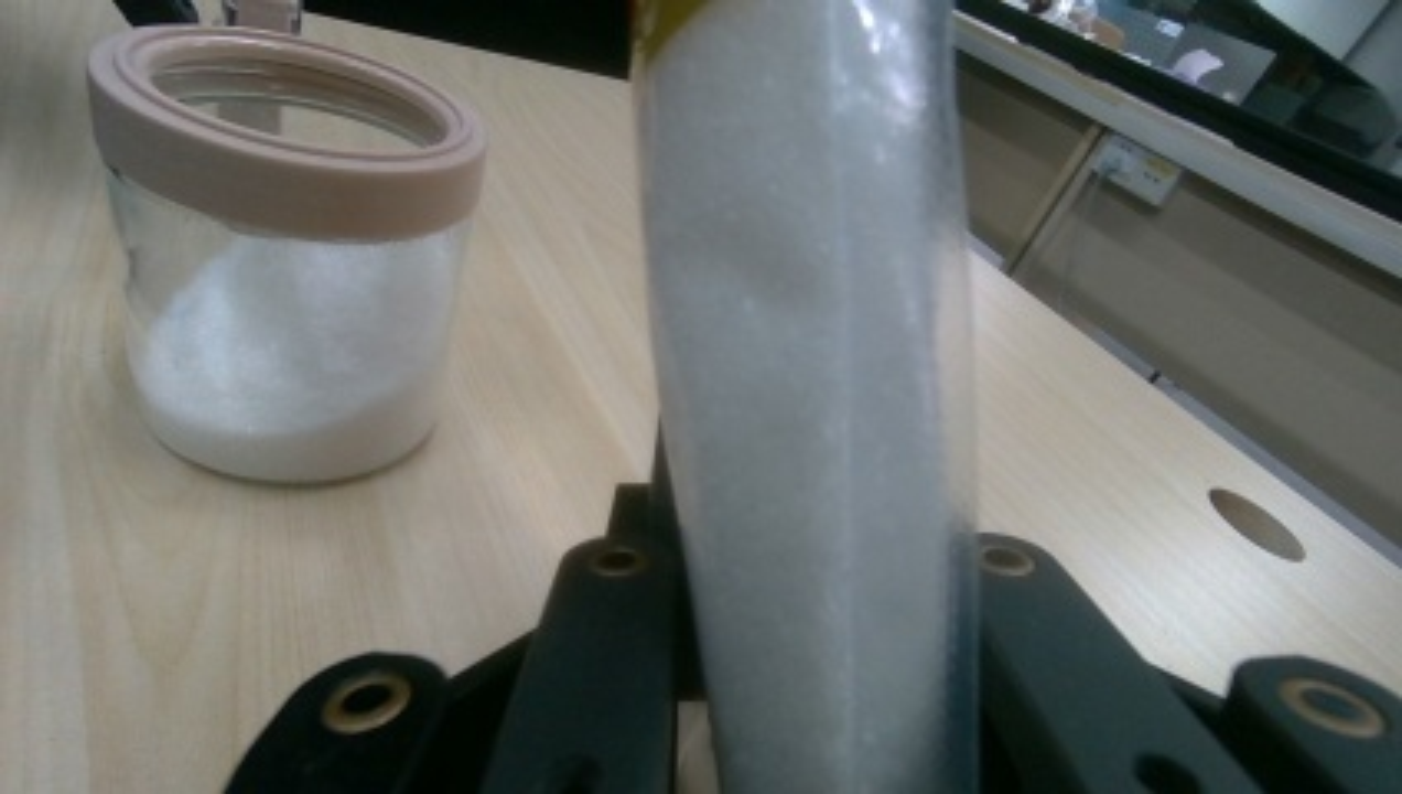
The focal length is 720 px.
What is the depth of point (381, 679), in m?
0.065
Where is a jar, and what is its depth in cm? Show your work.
Position in the image: (286, 249)
Opposite edges: (131, 265), (474, 210)
Apparent size = √((474 - 131)² + (265 - 210)²) = 347 px
Physical size ≈ 7.6 cm
Depth = focal length × physical size / apparent size = 720 × 7.6 / 347 = 15.8 cm
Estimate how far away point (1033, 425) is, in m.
0.369
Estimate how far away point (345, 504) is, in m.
0.192
